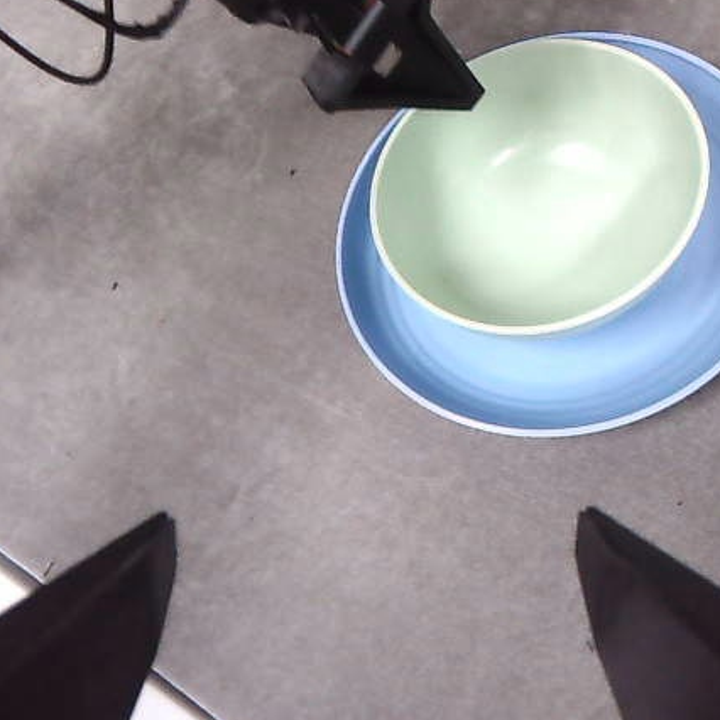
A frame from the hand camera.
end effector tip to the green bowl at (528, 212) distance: 27.5 centimetres
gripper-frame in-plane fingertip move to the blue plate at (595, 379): right: 9.5 centimetres / down: 5.8 centimetres
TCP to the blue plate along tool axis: 20.0 centimetres
